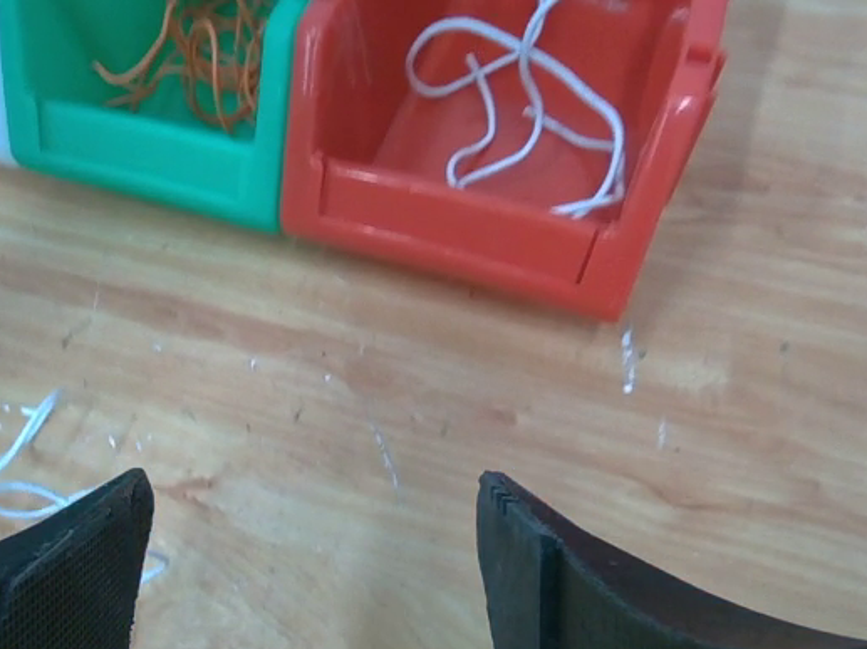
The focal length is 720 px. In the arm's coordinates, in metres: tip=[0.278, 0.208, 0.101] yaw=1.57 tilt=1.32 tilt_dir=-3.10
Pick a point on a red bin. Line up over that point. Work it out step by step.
Red bin: pixel (373, 202)
Where the gripper would land: (369, 583)
Error right in the image ≈ 0.009 m
Error up in the image ≈ 0.116 m
Image right, in the arm's axes = (cos(yaw), sin(yaw)) = (cos(1.57), sin(1.57)) = (0.001, 1.000)
Image up, in the arm's axes = (-sin(yaw), cos(yaw)) = (-1.000, 0.001)
Move = error right · image right + error up · image up = 0.009 · (0.001, 1.000) + 0.116 · (-1.000, 0.001) = (-0.116, 0.009) m
Goal = tip + move = (0.278, 0.208) + (-0.116, 0.009) = (0.162, 0.217) m
Distance to move = √((-0.116)² + 0.009²) = 0.116 m
Already lined up (within 0.02 m)? 0.116 ≥ 0.02, so no
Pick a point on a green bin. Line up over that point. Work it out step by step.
Green bin: pixel (145, 151)
Where the gripper would land: (369, 583)
Error right in the image ≈ -0.075 m
Error up in the image ≈ 0.150 m
Image right, in the arm's axes = (cos(yaw), sin(yaw)) = (cos(1.57), sin(1.57)) = (0.001, 1.000)
Image up, in the arm's axes = (-sin(yaw), cos(yaw)) = (-1.000, 0.001)
Move = error right · image right + error up · image up = -0.075 · (0.001, 1.000) + 0.150 · (-1.000, 0.001) = (-0.150, -0.075) m
Goal = tip + move = (0.278, 0.208) + (-0.150, -0.075) = (0.128, 0.133) m
Distance to move = √((-0.150)² + (-0.075)²) = 0.168 m
Already lined up (within 0.02 m)? 0.168 ≥ 0.02, so no
